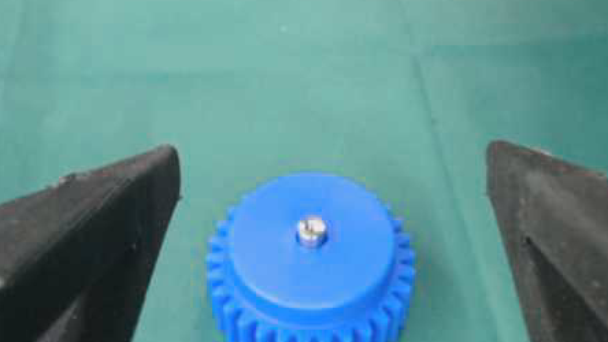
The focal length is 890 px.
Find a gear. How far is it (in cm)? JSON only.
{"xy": [311, 271], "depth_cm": 36.0}
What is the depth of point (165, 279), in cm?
39.8
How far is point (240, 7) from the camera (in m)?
0.537
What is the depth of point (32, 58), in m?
0.496
